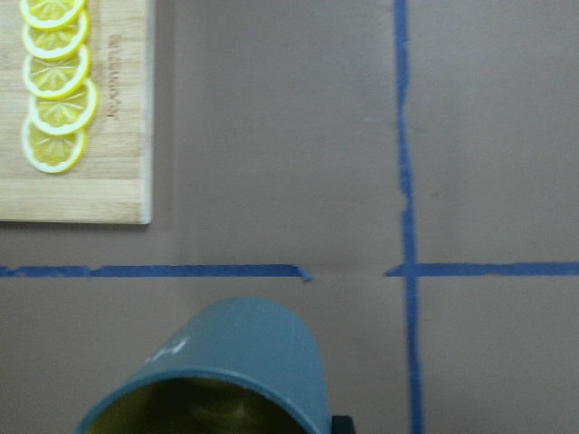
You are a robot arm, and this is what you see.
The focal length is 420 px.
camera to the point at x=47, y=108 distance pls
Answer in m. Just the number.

0.341

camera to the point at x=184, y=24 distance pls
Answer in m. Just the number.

0.340

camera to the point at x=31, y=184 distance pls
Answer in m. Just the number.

0.351

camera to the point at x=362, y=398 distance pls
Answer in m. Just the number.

0.324

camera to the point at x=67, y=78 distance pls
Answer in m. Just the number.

0.335

